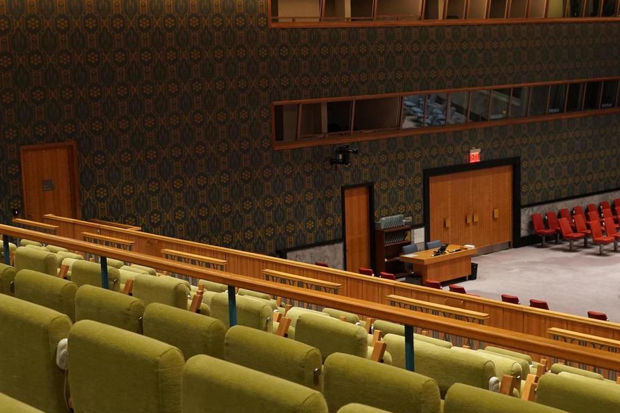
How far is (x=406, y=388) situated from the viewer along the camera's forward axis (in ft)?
10.7

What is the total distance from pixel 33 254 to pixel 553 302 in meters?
10.6

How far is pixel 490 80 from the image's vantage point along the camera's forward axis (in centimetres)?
1903

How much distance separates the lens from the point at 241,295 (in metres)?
6.60

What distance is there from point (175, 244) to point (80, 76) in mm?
4440

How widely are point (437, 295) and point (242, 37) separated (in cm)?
819

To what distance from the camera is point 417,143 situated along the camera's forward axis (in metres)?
18.1

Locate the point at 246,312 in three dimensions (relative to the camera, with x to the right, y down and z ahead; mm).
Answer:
(-384, 641, 5976)

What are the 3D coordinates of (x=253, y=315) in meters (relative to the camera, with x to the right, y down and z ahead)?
(-0.34, 0.65, 5.92)

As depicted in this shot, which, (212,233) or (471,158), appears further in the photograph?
(471,158)

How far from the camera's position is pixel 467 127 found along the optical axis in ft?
61.6

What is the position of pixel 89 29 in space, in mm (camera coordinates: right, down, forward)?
(-3028, -2431, 13717)

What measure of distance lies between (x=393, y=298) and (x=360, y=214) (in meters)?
10.5

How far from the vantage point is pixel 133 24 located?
14.1 metres

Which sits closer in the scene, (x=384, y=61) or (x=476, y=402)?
(x=476, y=402)

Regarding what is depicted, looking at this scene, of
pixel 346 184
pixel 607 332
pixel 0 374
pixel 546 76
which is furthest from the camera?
pixel 546 76

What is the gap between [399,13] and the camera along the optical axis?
17400 millimetres

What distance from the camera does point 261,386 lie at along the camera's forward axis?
9.60ft

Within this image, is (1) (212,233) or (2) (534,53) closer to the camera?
(1) (212,233)

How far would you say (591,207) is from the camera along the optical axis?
801 inches

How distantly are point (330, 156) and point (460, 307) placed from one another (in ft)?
29.2

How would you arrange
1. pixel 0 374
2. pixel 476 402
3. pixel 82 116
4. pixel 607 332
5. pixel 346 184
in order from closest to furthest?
pixel 476 402, pixel 0 374, pixel 607 332, pixel 82 116, pixel 346 184

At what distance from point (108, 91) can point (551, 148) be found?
10.1 meters
